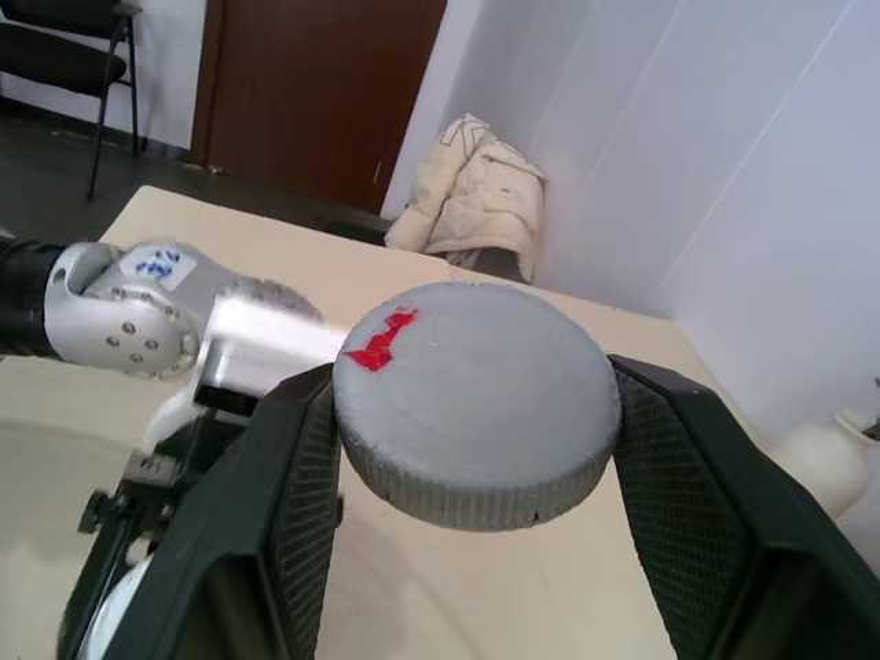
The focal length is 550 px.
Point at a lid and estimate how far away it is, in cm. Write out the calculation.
Position in the image: (476, 406)
Edges: (336, 407), (620, 407)
Span in the image = 620 − 336 = 284 px
Actual span ≈ 4.7 cm
Distance = focal length × actual span / span in the image = 550 × 4.7 / 284 = 9.1 cm
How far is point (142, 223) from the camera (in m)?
0.602
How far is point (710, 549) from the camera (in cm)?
6.5
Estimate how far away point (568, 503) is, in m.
0.082
